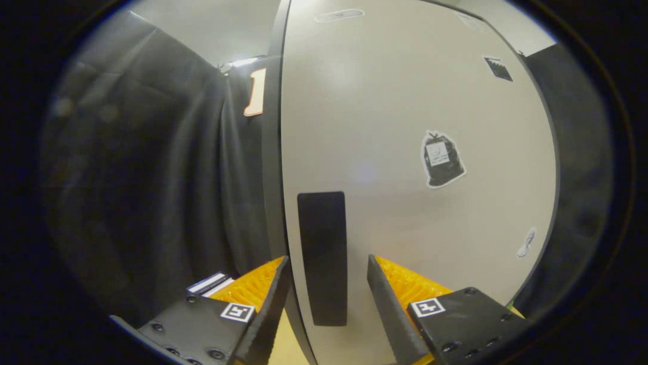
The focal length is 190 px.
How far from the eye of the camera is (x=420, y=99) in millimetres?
133

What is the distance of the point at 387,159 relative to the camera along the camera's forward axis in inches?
5.43

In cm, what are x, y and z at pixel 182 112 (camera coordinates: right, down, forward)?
(-51.2, -28.2, 51.9)

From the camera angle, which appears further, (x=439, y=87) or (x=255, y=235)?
(x=255, y=235)

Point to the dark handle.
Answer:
(323, 256)

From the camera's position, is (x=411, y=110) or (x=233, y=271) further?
(x=233, y=271)

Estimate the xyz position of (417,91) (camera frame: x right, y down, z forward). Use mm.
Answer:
(78, -87, 132)

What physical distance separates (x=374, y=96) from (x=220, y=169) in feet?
2.492

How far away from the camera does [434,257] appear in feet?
0.413

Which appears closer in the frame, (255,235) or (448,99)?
(448,99)

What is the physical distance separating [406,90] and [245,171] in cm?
68.3

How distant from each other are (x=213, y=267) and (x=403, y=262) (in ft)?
2.608

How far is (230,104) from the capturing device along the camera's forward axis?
0.718 metres

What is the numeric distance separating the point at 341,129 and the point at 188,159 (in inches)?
26.41

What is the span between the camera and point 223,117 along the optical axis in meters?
0.724

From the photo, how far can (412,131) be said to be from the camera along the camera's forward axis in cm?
13.5

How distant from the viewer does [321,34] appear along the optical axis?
0.144 m

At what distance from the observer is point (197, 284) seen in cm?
35.3

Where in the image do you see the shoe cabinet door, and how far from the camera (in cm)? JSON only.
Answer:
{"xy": [408, 107], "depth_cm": 13.5}
